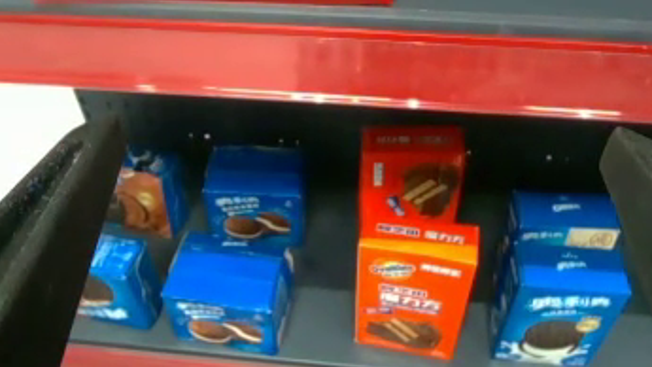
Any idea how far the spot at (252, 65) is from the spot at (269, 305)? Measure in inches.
roughly 13.8 inches

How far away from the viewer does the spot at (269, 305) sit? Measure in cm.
Around 64.0 centimetres.

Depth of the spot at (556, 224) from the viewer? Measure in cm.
The camera is 63.1 centimetres from the spot at (556, 224).

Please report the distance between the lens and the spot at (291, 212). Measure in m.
0.730 metres from the camera.

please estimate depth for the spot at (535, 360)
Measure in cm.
Around 68.5 centimetres.

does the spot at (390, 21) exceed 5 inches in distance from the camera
Yep

